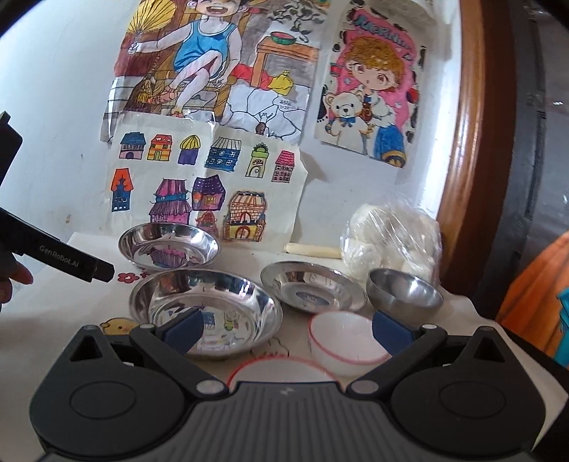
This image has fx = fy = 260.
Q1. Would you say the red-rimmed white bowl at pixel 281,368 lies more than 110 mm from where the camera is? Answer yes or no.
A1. Yes

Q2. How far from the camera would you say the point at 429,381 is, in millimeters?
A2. Approx. 53 mm

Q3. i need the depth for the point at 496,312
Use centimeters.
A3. Approx. 58.1 cm

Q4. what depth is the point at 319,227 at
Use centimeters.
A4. Approx. 55.5 cm

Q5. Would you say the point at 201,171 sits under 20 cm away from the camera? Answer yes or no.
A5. No

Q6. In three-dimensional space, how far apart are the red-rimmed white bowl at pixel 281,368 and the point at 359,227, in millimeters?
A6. Approx. 331 mm

